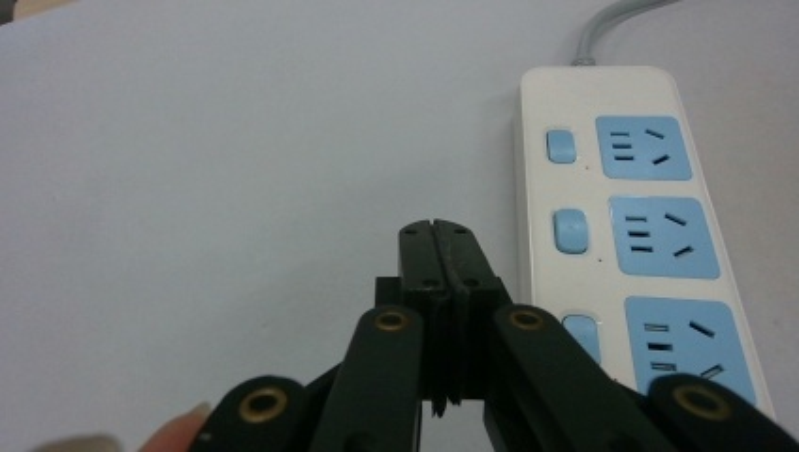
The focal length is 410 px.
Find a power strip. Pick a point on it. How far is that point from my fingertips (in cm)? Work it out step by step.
Where the fingertips would meet: at (434, 253), depth ≈ 11.4 cm
Power strip: at (628, 270), depth ≈ 15.5 cm
Ahead = object depth − fingertip depth = 15.5 − 11.4 = 4.1 cm
Right of the fingertips ≈ 7.7 cm
Down from the fingertips ≈ 0.9 cm
Straight-line distance = √(ahead² + right² + down²) = √(4.1² + 7.7² + 0.9²) = 8.8 cm
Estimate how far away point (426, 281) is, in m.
0.077
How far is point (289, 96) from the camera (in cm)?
25.2
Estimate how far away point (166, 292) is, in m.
0.197
